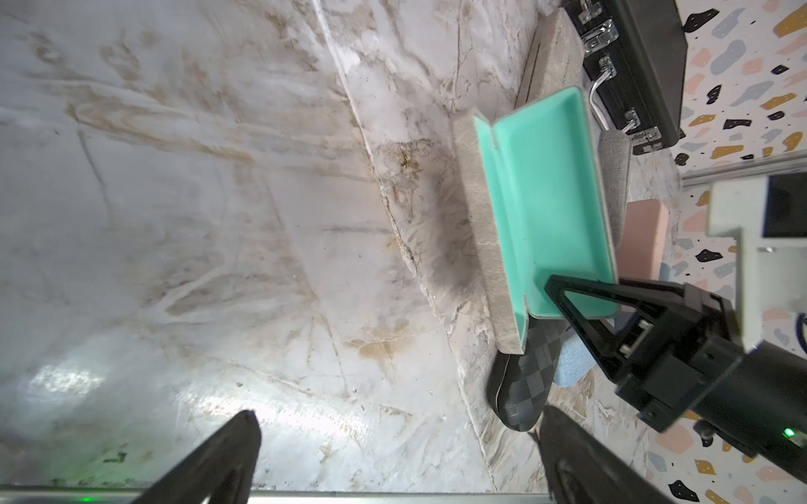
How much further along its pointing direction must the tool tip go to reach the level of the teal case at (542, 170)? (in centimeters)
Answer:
The forward offset of the teal case at (542, 170) from the gripper's fingertips along the gripper's pointing direction is 16.0 cm.
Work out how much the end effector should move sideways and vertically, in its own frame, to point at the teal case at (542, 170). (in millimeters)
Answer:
In the tool frame, pointing the fingers straight at the teal case at (542, 170) calls for a shift of 110 mm right and 48 mm up.
